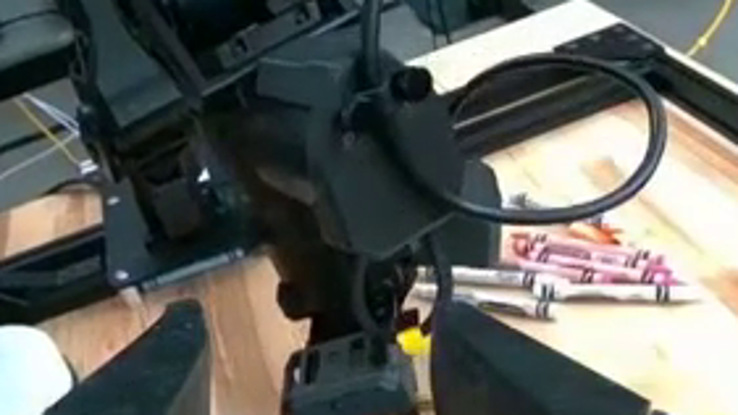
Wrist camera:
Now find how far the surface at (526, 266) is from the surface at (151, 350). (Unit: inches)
About 18.2 in, straight-line.
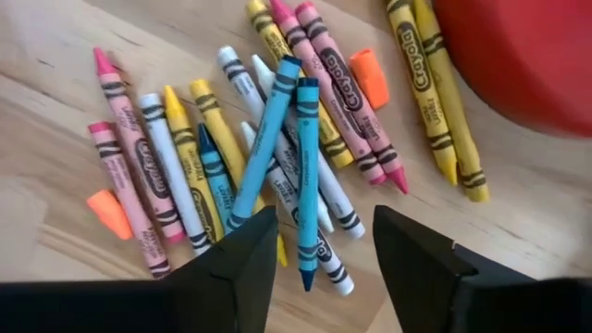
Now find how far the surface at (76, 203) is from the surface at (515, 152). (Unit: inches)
About 8.3 in, straight-line.
